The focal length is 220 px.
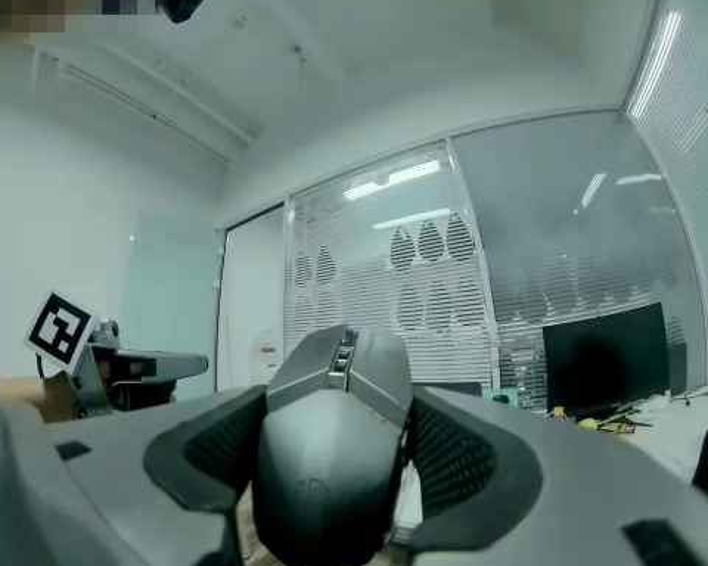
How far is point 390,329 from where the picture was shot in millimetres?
1194

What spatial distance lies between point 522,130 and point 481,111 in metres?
0.294

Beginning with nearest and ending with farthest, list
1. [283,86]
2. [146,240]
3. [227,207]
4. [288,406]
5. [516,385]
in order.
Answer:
[288,406] → [516,385] → [146,240] → [283,86] → [227,207]

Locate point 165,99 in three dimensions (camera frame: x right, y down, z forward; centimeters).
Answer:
(-186.4, -183.1, 137.2)

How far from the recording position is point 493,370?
2.873ft

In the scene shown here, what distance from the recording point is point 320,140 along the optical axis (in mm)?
1634

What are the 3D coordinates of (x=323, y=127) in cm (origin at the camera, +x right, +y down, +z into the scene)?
(-24.9, -133.8, 165.1)

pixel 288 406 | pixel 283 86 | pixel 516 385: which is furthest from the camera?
pixel 283 86

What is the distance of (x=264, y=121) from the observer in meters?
1.972

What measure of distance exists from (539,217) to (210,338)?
2.514 m

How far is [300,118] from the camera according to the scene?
71.53 inches

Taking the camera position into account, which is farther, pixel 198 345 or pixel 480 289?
pixel 198 345

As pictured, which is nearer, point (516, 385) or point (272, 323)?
point (516, 385)

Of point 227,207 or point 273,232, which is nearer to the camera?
point 273,232

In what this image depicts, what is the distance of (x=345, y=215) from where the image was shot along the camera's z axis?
1.440 m

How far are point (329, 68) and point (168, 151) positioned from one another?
175.7 centimetres

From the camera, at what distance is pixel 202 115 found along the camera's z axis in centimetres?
167.1

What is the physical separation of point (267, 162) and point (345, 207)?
1110 millimetres

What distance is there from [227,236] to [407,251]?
6.001ft

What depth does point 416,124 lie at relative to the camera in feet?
4.194

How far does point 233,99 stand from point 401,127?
68.52 inches

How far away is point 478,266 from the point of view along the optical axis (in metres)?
1.043

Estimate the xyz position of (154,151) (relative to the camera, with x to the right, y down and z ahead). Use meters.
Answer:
(-1.893, -1.248, 1.449)
